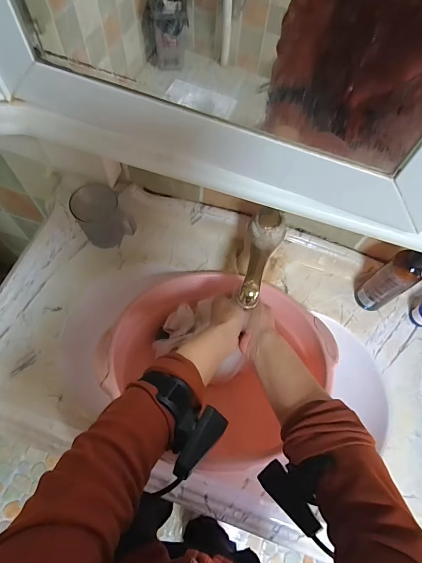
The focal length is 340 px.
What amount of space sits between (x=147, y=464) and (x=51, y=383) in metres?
0.328

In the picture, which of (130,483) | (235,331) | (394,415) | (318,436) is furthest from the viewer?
(394,415)

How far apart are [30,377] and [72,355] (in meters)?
0.071

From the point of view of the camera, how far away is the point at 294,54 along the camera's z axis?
0.573 metres

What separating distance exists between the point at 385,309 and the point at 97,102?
0.578 meters

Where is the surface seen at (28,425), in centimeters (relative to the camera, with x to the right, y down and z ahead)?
(-27.6, 21.8, 51.5)

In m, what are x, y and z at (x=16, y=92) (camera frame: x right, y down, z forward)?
(-0.233, -0.226, 0.408)

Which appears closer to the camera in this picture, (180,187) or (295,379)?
(295,379)

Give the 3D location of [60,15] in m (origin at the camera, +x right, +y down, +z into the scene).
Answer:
(-0.620, -1.098, 1.407)

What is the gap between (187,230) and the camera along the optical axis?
26.64 inches

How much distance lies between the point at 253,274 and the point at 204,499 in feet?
1.089

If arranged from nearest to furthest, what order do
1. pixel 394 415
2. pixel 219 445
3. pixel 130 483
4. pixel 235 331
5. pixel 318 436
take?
pixel 130 483, pixel 318 436, pixel 235 331, pixel 394 415, pixel 219 445

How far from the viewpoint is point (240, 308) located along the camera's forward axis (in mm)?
490

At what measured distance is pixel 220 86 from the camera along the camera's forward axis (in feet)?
7.033

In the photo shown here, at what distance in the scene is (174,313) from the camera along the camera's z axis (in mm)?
622

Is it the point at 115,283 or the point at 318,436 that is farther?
the point at 115,283

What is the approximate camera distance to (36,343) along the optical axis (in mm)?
585

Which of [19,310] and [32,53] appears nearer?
[32,53]

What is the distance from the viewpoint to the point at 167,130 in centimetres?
38.5

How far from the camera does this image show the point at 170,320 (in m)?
0.626

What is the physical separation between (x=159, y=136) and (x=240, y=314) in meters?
0.252

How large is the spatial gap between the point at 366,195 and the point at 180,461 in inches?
15.97

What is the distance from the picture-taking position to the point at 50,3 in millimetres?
1347
